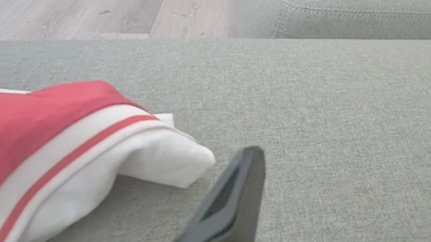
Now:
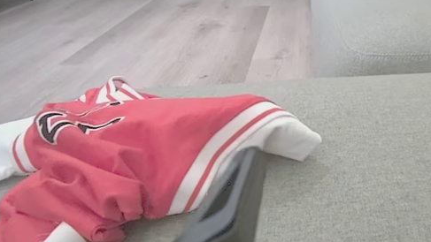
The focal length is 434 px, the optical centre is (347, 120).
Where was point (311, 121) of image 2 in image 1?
[209, 115]
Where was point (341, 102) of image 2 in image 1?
[254, 84]
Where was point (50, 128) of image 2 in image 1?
out of view
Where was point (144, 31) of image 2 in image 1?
out of view
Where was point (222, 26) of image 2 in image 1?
out of view
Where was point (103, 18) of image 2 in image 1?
out of view
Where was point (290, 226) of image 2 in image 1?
out of view
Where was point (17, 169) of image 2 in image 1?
out of view
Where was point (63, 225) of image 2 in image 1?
out of view
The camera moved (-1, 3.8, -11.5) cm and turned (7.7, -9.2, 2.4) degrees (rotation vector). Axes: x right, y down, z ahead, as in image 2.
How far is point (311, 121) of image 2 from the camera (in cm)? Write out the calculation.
In image 1: (209, 115)
Lens distortion: small
With the camera's turn undone = (209, 115) rotated by (-7.7, 9.2, -2.4) degrees = (283, 177)
Shift in y = 177 - 121 = 56 px
Pixels from centre = 177 - 120 = 57 px
Depth = (focal length * move down - pixels from centre * move ahead) / shift = (434 * 3.8 - 57 * (-11.5)) / 56 = (1649.2 - (-655.5)) / 56 = 2304.7 / 56 = 41.2 cm
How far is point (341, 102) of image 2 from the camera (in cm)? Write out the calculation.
In image 1: (254, 84)
Lens distortion: small
With the camera's turn undone = (254, 84) rotated by (-7.7, 9.2, -2.4) degrees = (325, 145)
Shift in y = 145 - 102 = 43 px
Pixels from centre = 145 - 120 = 25 px
Depth = (focal length * move down - pixels from centre * move ahead) / shift = (434 * 3.8 - 25 * (-11.5)) / 43 = (1649.2 - (-287.5)) / 43 = 1936.7 / 43 = 45.0 cm
